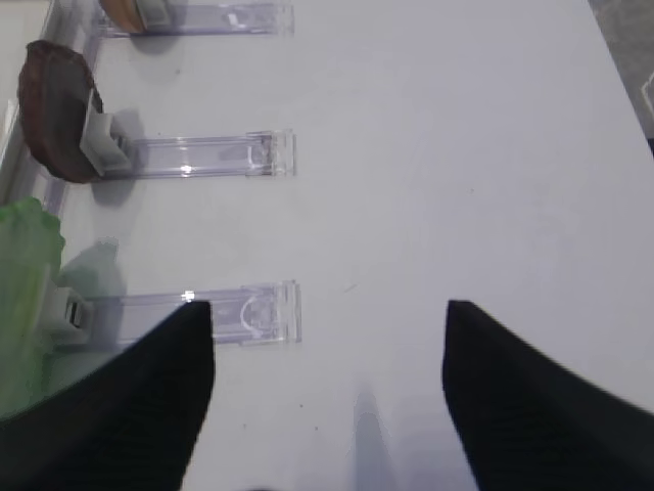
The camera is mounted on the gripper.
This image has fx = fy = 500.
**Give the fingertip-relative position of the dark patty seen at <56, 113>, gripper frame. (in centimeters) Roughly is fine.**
Left by 16 centimeters, up by 2 centimeters and forward by 20 centimeters

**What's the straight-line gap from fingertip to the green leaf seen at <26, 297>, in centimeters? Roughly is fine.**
21 centimeters

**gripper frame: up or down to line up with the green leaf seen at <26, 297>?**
Down

